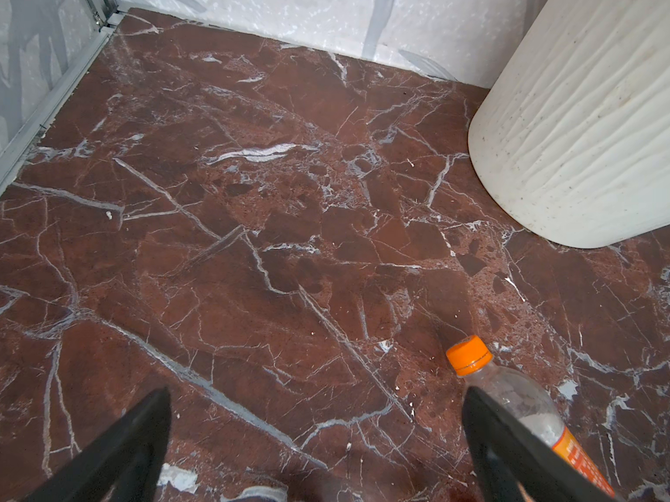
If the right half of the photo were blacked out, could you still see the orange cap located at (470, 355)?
no

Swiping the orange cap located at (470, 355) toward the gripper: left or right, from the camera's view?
left

